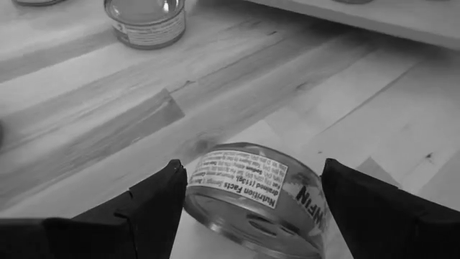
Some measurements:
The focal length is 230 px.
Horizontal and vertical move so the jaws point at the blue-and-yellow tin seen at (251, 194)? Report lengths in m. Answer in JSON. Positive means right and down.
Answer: {"right_m": -0.001, "down_m": 0.005}
